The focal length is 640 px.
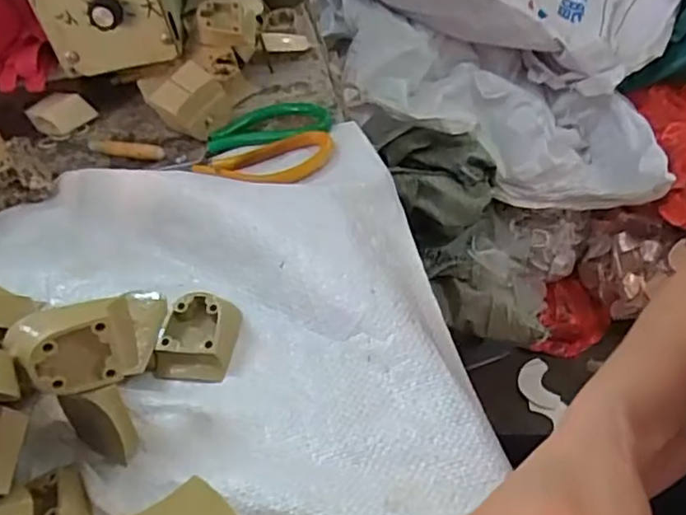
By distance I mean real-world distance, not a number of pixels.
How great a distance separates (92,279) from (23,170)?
0.133 metres

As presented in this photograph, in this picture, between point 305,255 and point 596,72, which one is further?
point 596,72

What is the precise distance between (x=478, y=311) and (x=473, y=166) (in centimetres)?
23.5

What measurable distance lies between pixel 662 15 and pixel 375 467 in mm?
1185

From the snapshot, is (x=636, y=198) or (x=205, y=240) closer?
(x=205, y=240)

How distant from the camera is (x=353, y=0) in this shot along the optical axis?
3.542 ft

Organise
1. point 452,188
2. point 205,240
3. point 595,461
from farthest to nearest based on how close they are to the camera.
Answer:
point 452,188, point 205,240, point 595,461

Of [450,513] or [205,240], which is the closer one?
[450,513]

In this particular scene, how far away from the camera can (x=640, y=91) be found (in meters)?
1.186

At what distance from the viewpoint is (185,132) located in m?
0.549

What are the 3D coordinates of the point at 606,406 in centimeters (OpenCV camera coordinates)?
(10.1, 5.7, 23.5)

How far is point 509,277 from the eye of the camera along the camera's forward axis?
3.506 ft

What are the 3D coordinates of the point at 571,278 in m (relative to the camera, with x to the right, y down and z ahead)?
(0.436, 0.042, 1.190)

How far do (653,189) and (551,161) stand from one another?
6.71 inches

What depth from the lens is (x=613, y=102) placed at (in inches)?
43.65

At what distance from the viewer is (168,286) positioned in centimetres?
43.3

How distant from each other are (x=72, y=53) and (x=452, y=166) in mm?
550

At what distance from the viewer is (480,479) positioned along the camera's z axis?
29.5cm

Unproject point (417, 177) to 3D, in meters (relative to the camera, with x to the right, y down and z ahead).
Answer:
(0.107, -0.113, 0.916)

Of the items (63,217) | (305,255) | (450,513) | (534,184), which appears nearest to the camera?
(450,513)

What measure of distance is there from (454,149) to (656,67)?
1.644 feet

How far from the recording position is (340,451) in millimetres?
315

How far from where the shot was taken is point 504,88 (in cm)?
109.1
